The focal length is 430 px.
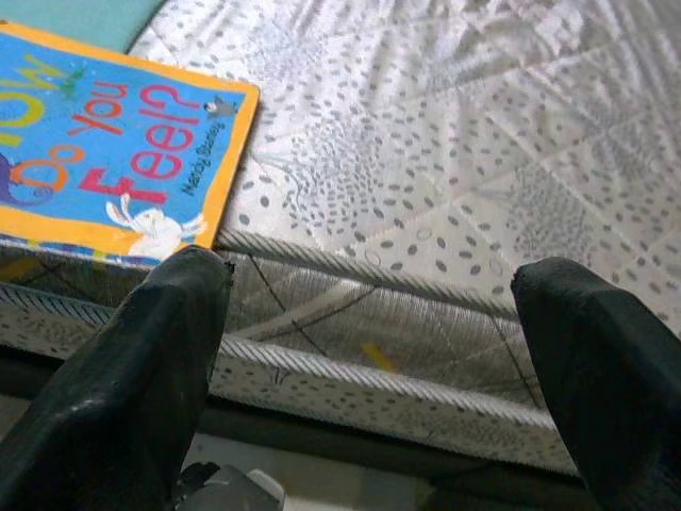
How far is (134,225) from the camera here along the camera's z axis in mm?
220

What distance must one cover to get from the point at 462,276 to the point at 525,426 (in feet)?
0.386

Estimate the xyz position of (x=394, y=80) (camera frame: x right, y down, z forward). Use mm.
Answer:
(42, -141, 360)

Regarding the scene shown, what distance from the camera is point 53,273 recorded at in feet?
0.795

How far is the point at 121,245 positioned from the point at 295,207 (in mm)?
98

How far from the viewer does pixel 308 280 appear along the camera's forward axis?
0.245m

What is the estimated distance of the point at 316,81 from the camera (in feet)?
1.110

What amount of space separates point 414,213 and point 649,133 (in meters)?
0.272

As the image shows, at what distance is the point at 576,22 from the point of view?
0.501 metres

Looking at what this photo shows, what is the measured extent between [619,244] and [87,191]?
0.338m

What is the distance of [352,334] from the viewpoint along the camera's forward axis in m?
0.255

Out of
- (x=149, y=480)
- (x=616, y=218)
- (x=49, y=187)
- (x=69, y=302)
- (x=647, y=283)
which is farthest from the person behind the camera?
(x=616, y=218)

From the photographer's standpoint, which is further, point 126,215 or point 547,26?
point 547,26

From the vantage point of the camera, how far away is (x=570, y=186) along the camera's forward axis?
0.330m

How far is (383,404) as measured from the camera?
315mm

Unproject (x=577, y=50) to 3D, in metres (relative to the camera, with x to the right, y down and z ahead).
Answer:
(0.248, -0.212, 0.461)

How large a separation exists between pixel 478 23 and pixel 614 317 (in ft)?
1.520

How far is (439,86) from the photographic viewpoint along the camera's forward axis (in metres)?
0.369

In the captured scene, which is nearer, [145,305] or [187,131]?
[145,305]

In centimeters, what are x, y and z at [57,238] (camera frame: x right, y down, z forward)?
(-13.5, -0.6, 20.5)

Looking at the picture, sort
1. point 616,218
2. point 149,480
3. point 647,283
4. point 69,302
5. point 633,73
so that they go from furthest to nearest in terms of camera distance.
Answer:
point 633,73
point 616,218
point 647,283
point 69,302
point 149,480

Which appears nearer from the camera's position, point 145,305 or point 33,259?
point 145,305

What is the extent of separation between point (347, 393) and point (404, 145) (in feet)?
0.605
